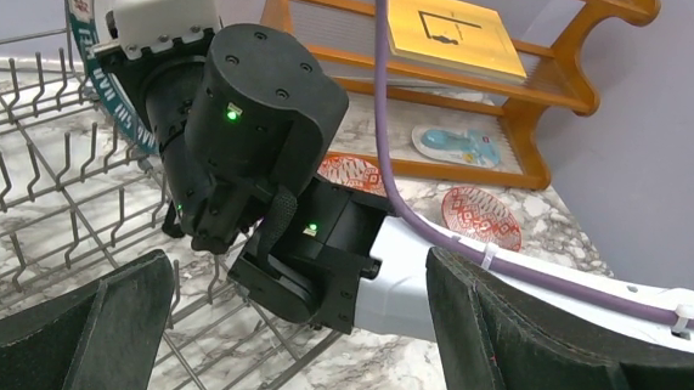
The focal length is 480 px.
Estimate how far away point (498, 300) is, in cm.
9.7
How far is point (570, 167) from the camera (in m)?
0.851
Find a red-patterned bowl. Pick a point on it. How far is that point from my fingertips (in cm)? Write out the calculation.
Where the fingertips would meet: at (298, 259), depth ≈ 14.9 cm
Red-patterned bowl: at (475, 214), depth ≈ 68.3 cm
Ahead = object depth - fingertip depth = 68.3 - 14.9 = 53.4 cm
Right of the fingertips ≈ 22.8 cm
Down from the fingertips ≈ 0.3 cm
Straight-line distance = √(ahead² + right² + down²) = √(53.4² + 22.8² + 0.3²) = 58.1 cm
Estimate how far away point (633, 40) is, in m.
0.736
